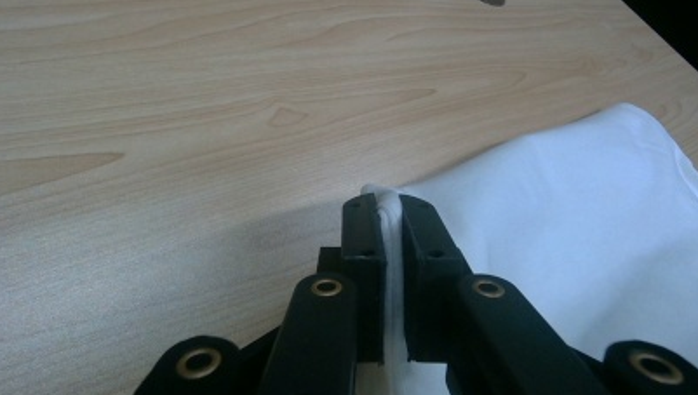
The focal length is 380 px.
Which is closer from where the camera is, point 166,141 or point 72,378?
point 72,378

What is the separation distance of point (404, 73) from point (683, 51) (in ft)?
1.434

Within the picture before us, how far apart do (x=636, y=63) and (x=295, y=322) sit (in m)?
0.455

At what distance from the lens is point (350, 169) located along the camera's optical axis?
0.182m

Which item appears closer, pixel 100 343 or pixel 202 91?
pixel 100 343

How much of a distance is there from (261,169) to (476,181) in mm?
107

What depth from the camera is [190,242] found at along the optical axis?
13.9cm

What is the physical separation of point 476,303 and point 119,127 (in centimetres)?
15.3

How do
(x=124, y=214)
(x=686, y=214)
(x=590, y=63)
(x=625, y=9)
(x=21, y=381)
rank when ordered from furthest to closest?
(x=625, y=9)
(x=590, y=63)
(x=686, y=214)
(x=124, y=214)
(x=21, y=381)

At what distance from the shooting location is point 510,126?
245mm

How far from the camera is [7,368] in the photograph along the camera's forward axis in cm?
10.5

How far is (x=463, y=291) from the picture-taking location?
0.068m

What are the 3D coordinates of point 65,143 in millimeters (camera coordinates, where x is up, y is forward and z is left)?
(21, 142, 109)

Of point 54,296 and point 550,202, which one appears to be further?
point 550,202

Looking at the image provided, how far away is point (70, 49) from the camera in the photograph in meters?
0.164

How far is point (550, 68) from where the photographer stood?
30.6 cm

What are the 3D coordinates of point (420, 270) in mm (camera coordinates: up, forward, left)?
(-14, 75, -14)

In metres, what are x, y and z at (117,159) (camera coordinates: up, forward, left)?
(0.015, 0.146, 0.091)

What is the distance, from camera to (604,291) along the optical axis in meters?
0.188

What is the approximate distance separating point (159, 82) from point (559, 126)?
0.244 meters

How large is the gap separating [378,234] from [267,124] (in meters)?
0.112

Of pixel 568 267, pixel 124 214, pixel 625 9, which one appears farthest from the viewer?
pixel 625 9

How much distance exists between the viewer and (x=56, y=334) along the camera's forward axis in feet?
0.368
